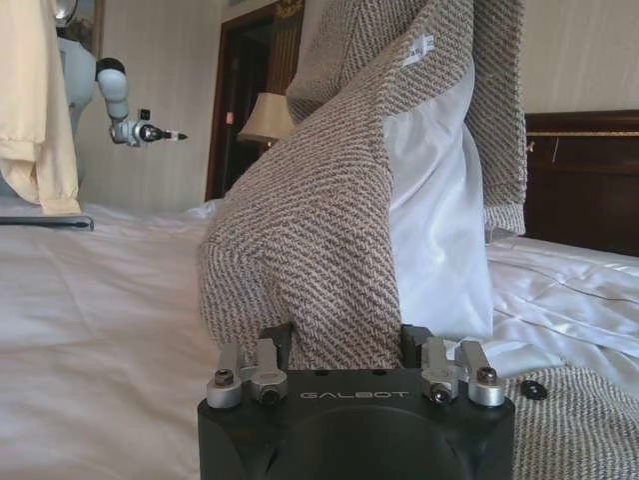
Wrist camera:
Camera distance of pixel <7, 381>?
Its depth is about 285 millimetres.
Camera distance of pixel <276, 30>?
Its depth is about 2946 millimetres.
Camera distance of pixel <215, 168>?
Its depth is about 3714 millimetres.
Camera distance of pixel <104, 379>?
Its depth is about 313 millimetres.
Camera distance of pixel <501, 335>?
Its depth is about 568 millimetres.
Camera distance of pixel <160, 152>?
Its depth is about 3446 millimetres.
